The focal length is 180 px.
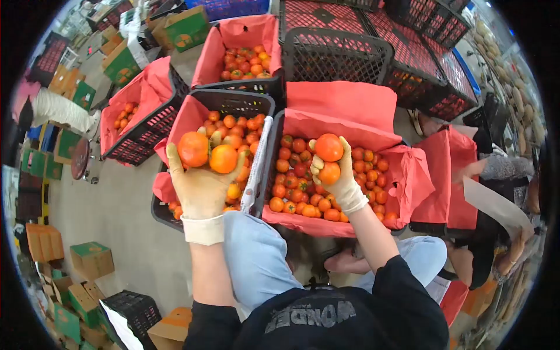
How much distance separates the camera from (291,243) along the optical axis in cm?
71.7

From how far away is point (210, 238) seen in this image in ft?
0.798

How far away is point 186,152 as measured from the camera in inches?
9.40

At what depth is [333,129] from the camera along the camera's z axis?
0.590 m

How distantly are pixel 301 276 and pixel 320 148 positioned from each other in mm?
607

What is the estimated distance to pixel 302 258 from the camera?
712 mm

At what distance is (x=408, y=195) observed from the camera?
1.586 feet

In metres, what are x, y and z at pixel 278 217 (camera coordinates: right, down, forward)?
(0.001, 0.101, 0.489)

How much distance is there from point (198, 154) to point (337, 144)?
259mm

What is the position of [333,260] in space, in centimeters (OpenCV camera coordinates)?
(22.3, 32.3, 65.1)

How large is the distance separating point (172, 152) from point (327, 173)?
301 millimetres

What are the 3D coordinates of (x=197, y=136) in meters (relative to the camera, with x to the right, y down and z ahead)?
(-0.122, -0.066, 0.248)

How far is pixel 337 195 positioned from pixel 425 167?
0.436m

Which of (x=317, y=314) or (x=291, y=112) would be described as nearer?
(x=317, y=314)

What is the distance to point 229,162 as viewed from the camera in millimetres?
279

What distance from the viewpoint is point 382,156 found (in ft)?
2.182

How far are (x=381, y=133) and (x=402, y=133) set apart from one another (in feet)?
1.327

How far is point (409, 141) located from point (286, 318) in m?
0.938

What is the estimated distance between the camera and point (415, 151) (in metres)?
0.489
